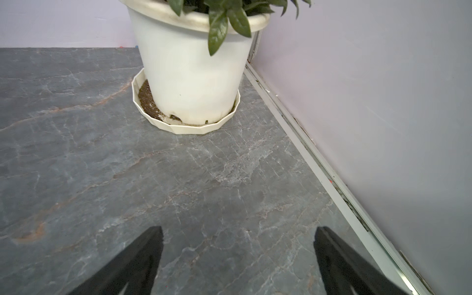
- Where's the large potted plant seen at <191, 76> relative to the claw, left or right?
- left
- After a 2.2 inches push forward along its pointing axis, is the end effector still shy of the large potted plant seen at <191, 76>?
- yes
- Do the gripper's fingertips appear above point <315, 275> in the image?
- yes
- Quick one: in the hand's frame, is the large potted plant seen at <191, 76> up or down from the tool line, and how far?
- up 2.7 inches
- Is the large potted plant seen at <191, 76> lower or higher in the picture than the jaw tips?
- higher
